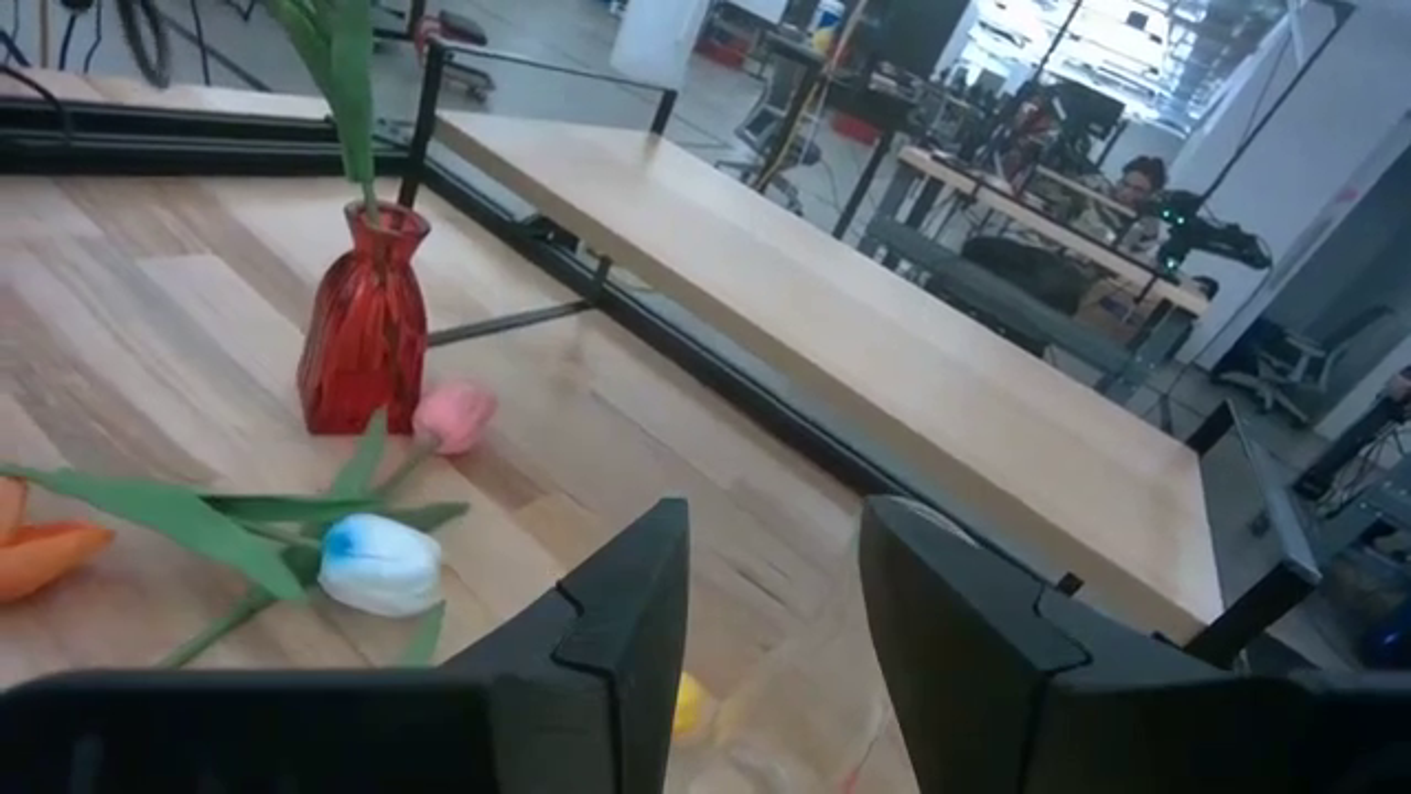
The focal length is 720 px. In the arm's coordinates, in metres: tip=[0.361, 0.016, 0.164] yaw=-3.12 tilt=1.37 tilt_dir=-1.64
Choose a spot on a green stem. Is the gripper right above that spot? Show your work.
Green stem: at (256, 598)
Spot straight below the gripper: below the picture
Offset right in the picture ≈ -0.114 m
Offset up in the picture ≈ 0.101 m
Picture right, in the arm's axes = (cos(yaw), sin(yaw)) = (cos(-3.12), sin(-3.12)) = (-1.000, -0.022)
Picture up, in the arm's axes = (-sin(yaw), cos(yaw)) = (0.022, -1.000)
Move = offset right * picture right + offset up * picture up = -0.114 * (-1.000, -0.022) + 0.101 * (0.022, -1.000) = (0.116, -0.098) m
Target = tip + move = (0.361, 0.016) + (0.116, -0.098) = (0.477, -0.082) m
Length of the move = sqrt(0.116^2 + (-0.098)^2) = 0.152 m
Lined up (within 0.02 m)? 0.152 >= 0.02, so no
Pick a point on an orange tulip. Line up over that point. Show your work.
Orange tulip: at (47, 550)
Spot straight below the gripper: below the picture
Offset right in the picture ≈ -0.175 m
Offset up in the picture ≈ 0.088 m
Picture right, in the arm's axes = (cos(yaw), sin(yaw)) = (cos(-3.12), sin(-3.12)) = (-1.000, -0.022)
Picture up, in the arm's axes = (-sin(yaw), cos(yaw)) = (0.022, -1.000)
Move = offset right * picture right + offset up * picture up = -0.175 * (-1.000, -0.022) + 0.088 * (0.022, -1.000) = (0.177, -0.084) m
Target = tip + move = (0.361, 0.016) + (0.177, -0.084) = (0.538, -0.068) m
Length of the move = sqrt(0.177^2 + (-0.084)^2) = 0.196 m
Lined up before the move (within 0.02 m)? 0.196 >= 0.02, so no
